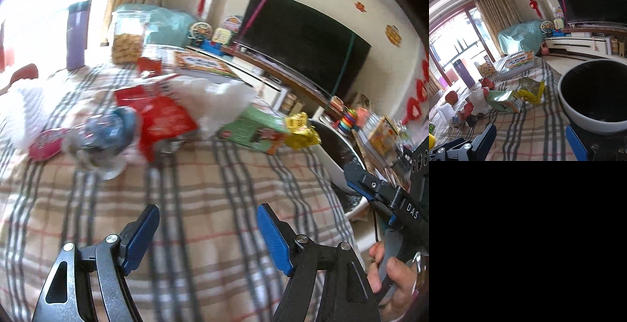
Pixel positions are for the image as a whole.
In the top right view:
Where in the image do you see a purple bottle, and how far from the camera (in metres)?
(464, 74), 0.554 metres

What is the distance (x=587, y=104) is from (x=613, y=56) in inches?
43.51

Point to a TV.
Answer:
[595,2]

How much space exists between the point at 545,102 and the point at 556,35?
174.5cm

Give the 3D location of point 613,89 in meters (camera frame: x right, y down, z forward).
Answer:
(0.239, 0.014, 0.214)

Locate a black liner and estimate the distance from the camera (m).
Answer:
(603, 94), 0.245 m

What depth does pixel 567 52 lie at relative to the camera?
1.57 meters

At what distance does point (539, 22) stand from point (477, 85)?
186.5 cm

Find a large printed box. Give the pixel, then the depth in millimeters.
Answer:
(520, 61), 460 millimeters

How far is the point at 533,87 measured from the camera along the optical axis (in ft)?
0.62

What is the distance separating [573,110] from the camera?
0.14 meters

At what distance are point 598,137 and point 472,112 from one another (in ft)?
0.91

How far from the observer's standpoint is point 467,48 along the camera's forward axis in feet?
10.96

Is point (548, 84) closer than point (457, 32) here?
Yes

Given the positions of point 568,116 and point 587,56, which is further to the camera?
point 587,56

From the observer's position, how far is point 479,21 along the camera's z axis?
2.42m

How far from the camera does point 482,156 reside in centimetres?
6.2

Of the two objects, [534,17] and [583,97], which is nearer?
[583,97]

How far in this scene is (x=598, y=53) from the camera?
1067 millimetres

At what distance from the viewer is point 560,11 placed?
4.808ft

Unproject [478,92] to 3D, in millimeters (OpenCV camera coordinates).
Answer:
(-117, 24, 224)

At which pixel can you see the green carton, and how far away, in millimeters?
(504, 101), 208 millimeters
